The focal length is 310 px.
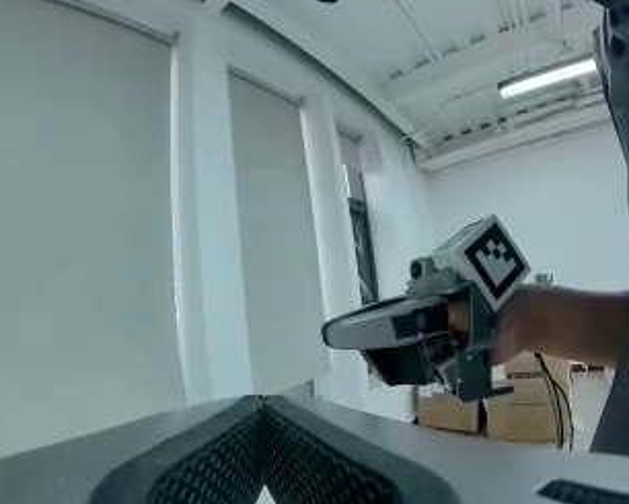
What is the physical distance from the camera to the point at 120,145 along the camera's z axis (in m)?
1.024

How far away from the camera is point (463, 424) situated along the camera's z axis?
2138 millimetres

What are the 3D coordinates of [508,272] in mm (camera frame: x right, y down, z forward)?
(168, 18, 255)

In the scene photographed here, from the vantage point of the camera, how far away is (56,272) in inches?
31.00

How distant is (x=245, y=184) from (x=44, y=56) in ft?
3.566

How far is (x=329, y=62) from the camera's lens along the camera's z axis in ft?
6.326

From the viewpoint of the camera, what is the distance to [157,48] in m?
1.203

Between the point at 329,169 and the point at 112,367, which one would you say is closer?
the point at 112,367

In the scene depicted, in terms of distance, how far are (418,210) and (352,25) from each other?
2074 mm

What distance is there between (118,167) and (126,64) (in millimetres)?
507

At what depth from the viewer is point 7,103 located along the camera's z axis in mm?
666

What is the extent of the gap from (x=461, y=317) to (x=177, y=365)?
1153mm

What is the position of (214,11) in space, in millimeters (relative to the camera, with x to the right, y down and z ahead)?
(-462, -1242, 1287)

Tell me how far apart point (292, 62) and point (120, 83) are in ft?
3.731

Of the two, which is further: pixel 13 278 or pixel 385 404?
pixel 385 404

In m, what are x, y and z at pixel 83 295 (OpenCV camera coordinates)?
(-0.763, 0.152, 0.851)

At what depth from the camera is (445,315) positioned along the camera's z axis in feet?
0.840

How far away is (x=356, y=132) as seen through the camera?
2817 mm

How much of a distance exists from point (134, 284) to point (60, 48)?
1.004 metres

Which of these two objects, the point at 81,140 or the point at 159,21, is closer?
the point at 81,140

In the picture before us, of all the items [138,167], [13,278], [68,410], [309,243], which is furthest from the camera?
[309,243]

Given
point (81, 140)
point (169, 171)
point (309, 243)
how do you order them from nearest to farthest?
point (81, 140), point (169, 171), point (309, 243)

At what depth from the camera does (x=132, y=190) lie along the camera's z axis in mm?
1050
